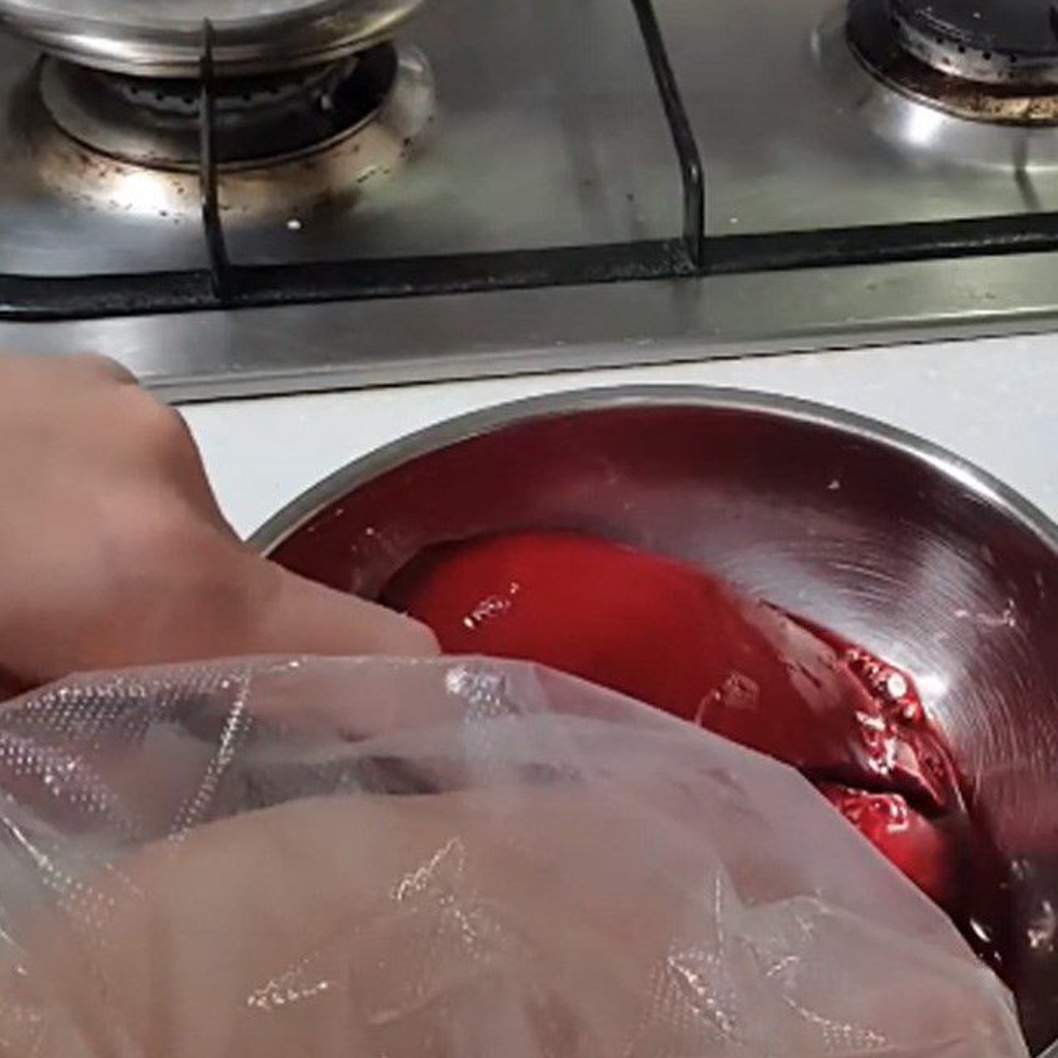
size winner the burner ring at (233, 110) or the stove drip tray at (251, 136): the stove drip tray
sensor-to-burner ring at (233, 110) distance: 39.9 in
